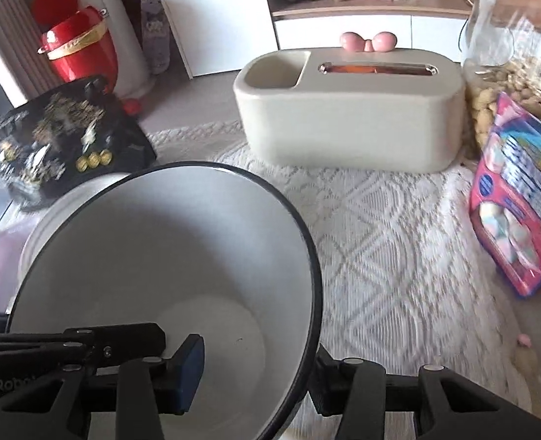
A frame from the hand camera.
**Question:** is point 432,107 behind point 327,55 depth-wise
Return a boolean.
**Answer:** false

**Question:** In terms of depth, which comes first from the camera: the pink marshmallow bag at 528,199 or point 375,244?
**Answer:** the pink marshmallow bag at 528,199

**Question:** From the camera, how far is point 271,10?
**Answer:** 1390 mm

